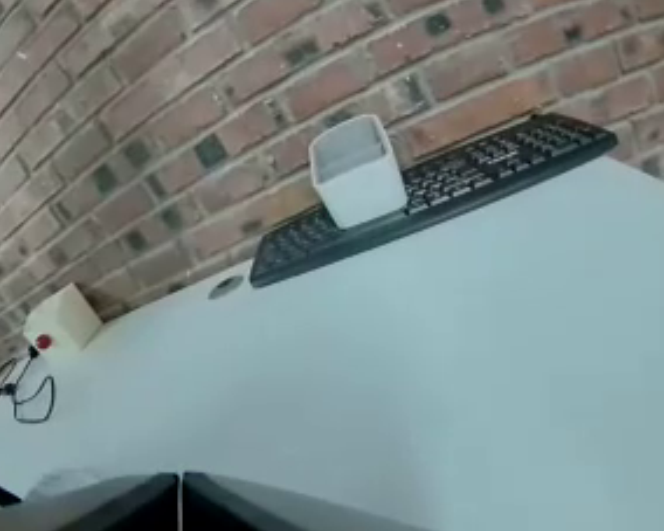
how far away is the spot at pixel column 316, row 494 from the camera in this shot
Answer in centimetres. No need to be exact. 17 cm
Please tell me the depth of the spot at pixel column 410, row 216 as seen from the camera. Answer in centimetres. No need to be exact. 40 cm
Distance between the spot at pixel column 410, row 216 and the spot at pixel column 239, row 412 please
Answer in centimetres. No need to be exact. 27 cm
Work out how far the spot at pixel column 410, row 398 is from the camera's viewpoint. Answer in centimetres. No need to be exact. 21 cm
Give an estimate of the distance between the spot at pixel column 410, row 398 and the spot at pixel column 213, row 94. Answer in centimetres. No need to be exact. 44 cm
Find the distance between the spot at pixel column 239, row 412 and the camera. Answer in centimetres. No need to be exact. 25 cm
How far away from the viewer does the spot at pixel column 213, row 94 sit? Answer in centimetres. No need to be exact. 45 cm
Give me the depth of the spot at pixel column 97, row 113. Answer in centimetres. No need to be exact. 44 cm
